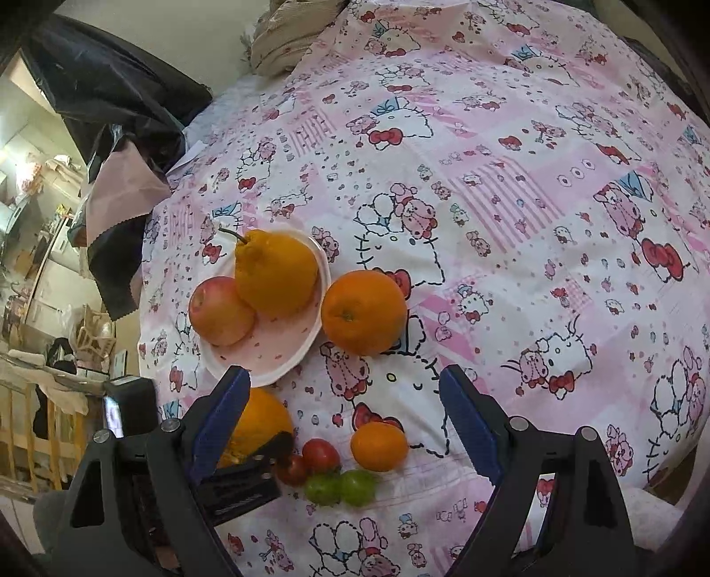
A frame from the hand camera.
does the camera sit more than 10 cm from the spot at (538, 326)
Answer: yes
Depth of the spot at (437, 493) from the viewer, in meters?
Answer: Estimated at 0.166 m.
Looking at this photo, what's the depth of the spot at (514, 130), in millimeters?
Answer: 244 mm.
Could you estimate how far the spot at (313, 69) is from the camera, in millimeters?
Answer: Around 589 mm.
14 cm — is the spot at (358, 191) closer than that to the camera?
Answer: no
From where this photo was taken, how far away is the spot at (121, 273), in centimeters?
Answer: I'd say 47.8 cm.
